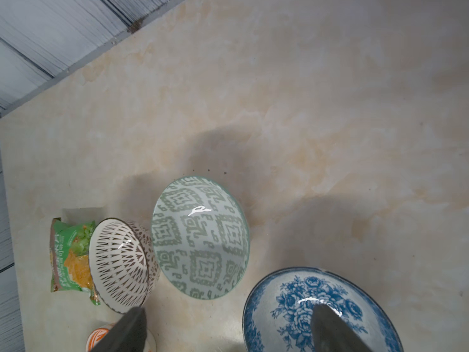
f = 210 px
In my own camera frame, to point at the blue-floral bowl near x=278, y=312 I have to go down.
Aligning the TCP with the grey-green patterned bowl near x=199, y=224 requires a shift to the left.
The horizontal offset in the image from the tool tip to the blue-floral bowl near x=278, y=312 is 0.050 metres to the right.
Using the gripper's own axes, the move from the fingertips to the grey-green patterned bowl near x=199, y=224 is 0.033 metres to the left, 0.073 metres down and 0.151 metres forward.
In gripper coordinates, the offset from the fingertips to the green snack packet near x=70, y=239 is 0.261 metres to the left, 0.149 metres down and 0.215 metres forward.
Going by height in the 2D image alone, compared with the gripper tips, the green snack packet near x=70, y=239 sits higher.
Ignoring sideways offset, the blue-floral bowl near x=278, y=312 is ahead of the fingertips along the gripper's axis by 0.073 metres.
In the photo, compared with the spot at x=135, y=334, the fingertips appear higher.
